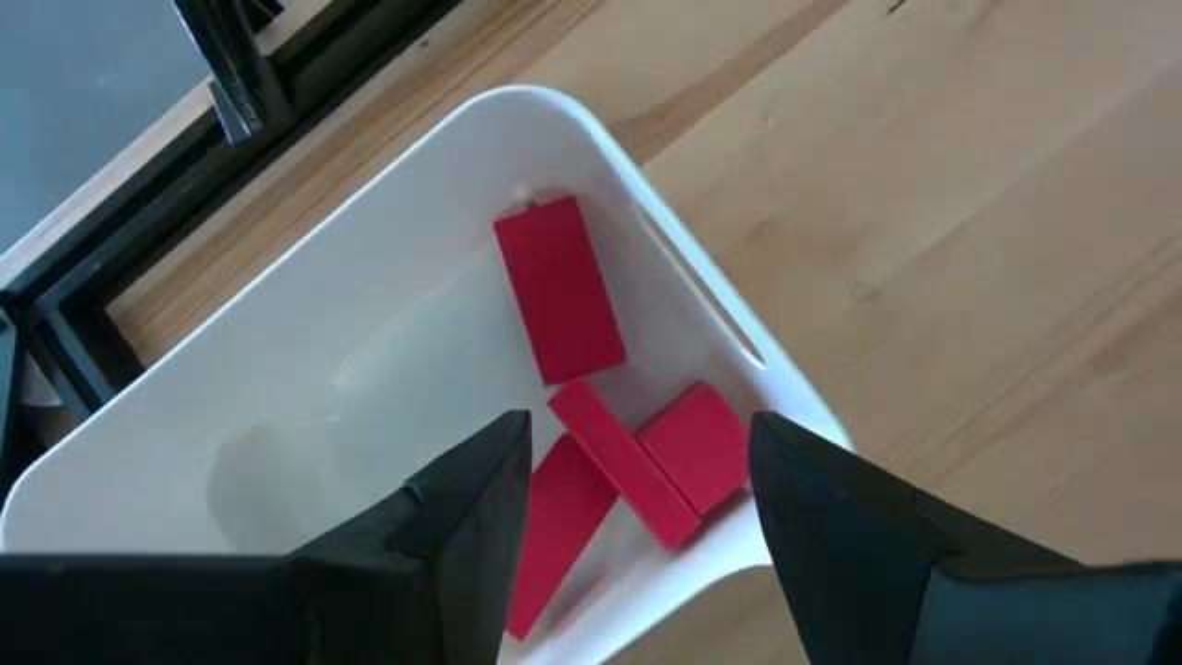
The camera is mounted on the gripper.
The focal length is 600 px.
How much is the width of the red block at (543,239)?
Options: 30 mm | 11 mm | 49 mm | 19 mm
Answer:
30 mm
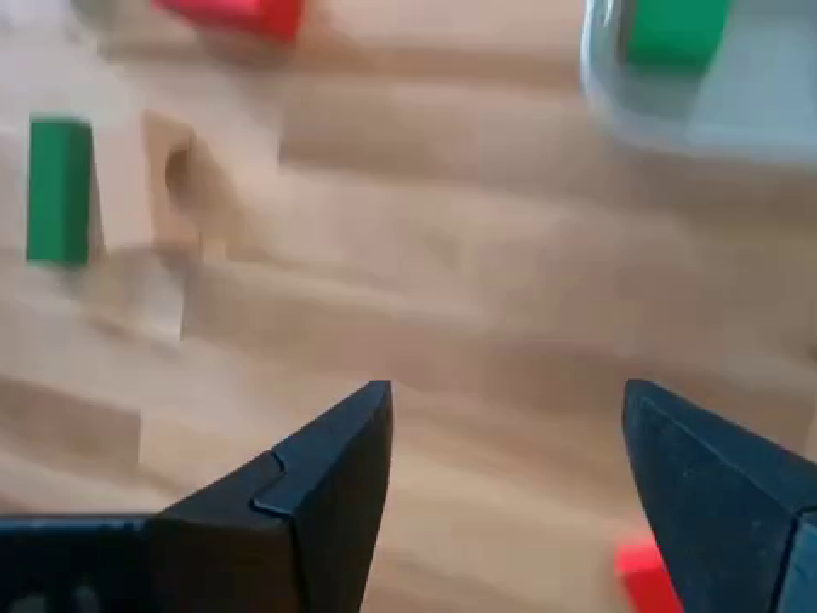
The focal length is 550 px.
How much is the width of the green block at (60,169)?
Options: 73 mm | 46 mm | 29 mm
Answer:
29 mm
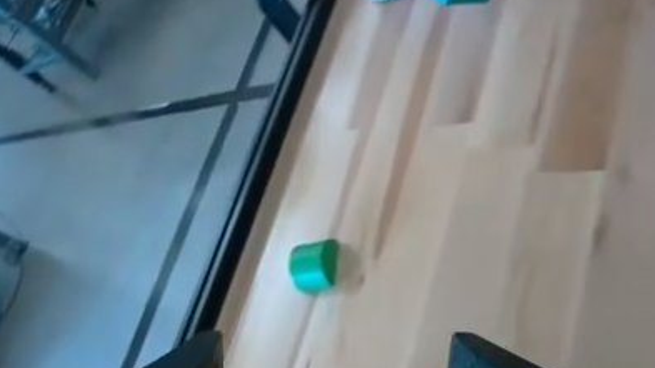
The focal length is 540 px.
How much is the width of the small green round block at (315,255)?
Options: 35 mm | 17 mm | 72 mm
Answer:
35 mm
